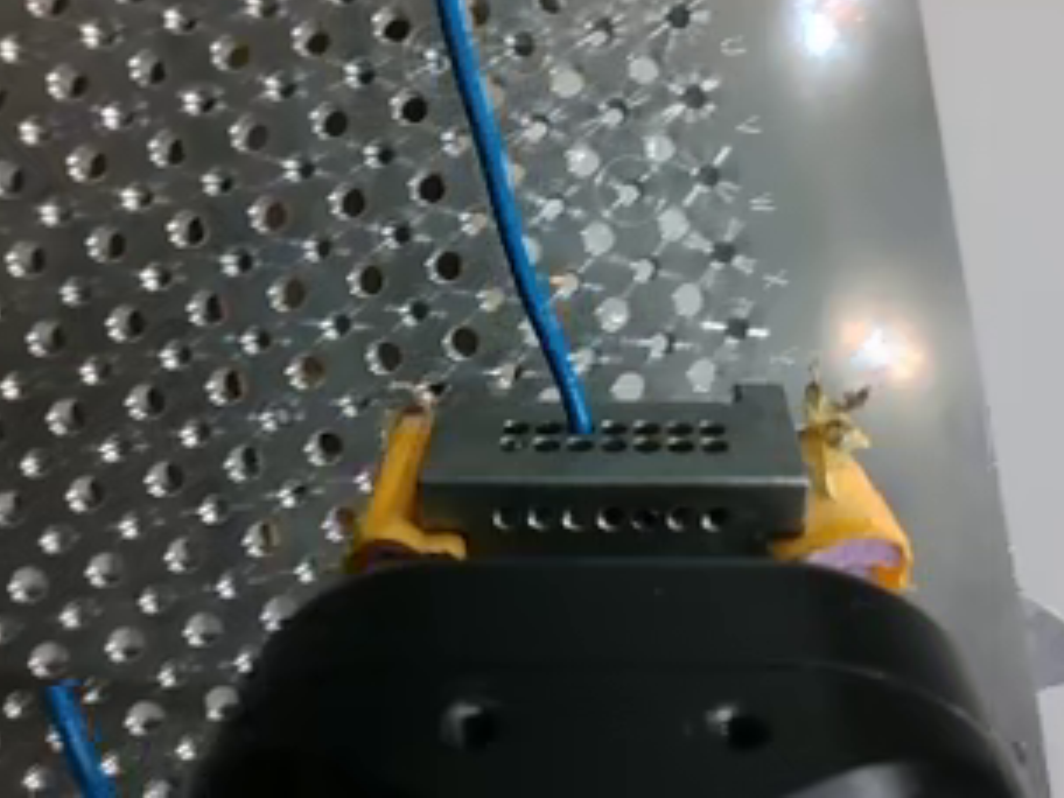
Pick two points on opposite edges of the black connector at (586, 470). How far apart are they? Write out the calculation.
Physical size ≈ 4.1 cm
Edge pixels: (421, 470), (803, 470)
Size in the image = 803 − 421 = 382 px
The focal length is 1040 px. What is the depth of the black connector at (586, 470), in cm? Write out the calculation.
Depth = focal length × physical size ÷ size in the image = 1040 × 4.1 ÷ 382 = 11.2 cm
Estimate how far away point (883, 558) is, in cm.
11.3
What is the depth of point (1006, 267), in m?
0.29
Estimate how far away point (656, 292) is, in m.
0.27
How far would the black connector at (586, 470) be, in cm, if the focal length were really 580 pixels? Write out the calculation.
Depth = focal length × physical size ÷ size in the image = 580 × 4.1 ÷ 382 = 6.2 cm
